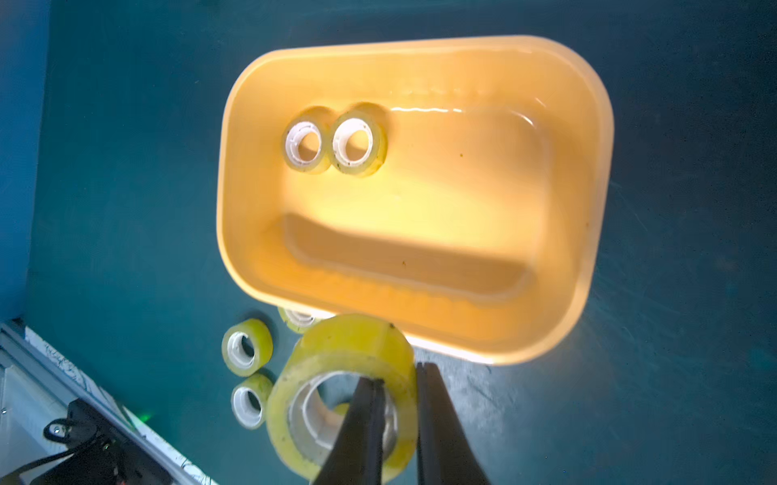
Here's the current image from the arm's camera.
The physical width of the tape roll at x=247, y=357 comes out to 5.3cm.
The z-distance from the camera to the yellow roll at x=255, y=388 is 26.8cm.
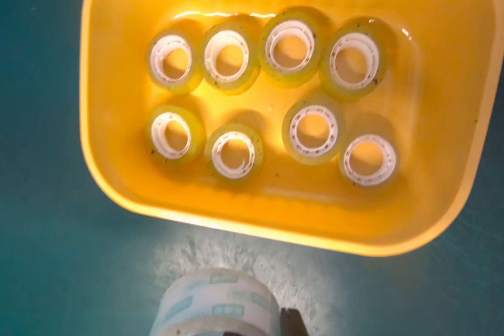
The physical width of the green-printed roll at x=174, y=39 comes out to 4.3cm.
The z-distance from the camera to the green-printed roll at x=174, y=39 is 19.4cm.
